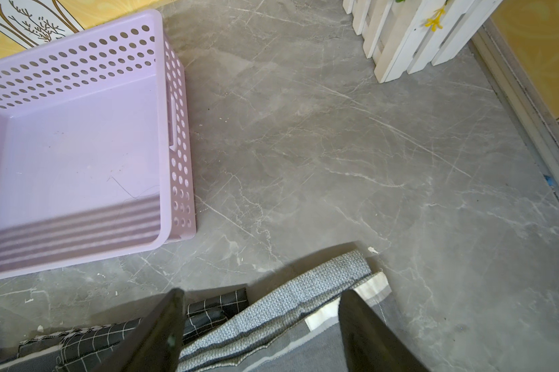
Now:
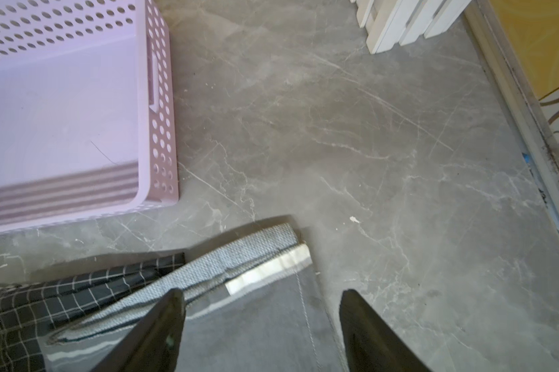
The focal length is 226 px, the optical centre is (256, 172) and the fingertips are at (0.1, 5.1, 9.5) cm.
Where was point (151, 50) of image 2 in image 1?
[169, 93]
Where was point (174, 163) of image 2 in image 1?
[191, 196]
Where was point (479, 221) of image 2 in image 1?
[504, 249]
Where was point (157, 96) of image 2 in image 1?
[175, 135]
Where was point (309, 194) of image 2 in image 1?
[326, 225]
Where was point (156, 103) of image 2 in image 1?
[175, 142]
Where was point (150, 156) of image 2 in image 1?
[170, 194]
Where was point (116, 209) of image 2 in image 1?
[141, 247]
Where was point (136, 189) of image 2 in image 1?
[156, 225]
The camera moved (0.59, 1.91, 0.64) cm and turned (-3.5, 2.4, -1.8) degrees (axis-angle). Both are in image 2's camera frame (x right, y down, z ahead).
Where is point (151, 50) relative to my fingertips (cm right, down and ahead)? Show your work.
Match in image 1: (169, 93)
Lens distortion: small, but non-square pixels can throw off triangulation
Estimated depth: about 23.4 cm
Right of the camera: about -10.9 cm
Down from the camera: about -11.8 cm
Offset = (right, down, depth) - fingertips = (-10.9, -11.8, 23.4) - (0.1, 5.1, 9.5) = (-11.0, -16.9, 13.9) cm
Would the fingertips close on that exact spot? no
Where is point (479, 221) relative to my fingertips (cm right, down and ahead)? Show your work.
Match in image 1: (504, 249)
Lens distortion: small
Without the rotation = (504, 249) rotated by (3.5, -2.4, 1.8) degrees = (478, 238)
Disparity in y = 238 - 221 = 17 px
Pixels from centre = 238 - 172 = 66 px
Depth = (focal length * move down - pixels from centre * move ahead) / disparity = (226 * 1.91 - 66 * 0.64) / 17 = (431.66 - 42.24) / 17 = 389.42 / 17 = 22.9 cm
Right of the camera: about 22.6 cm
Down from the camera: about 4.7 cm
Offset = (right, down, depth) - fingertips = (22.6, 4.7, 22.9) - (0.1, 5.1, 9.5) = (22.5, -0.4, 13.4) cm
Would the fingertips close on that exact spot? no
